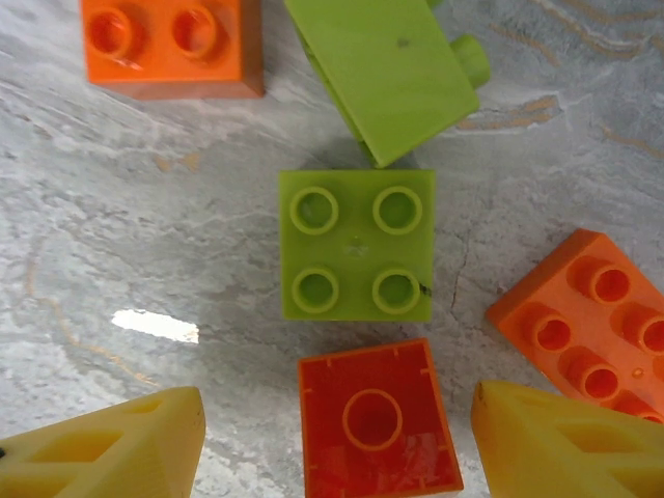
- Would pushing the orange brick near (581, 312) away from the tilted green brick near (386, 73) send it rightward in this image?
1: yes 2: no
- 1
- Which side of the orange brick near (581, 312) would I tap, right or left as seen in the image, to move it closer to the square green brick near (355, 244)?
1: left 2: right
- 2
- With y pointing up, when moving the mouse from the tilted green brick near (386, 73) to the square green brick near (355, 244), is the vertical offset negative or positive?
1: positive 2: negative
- 2
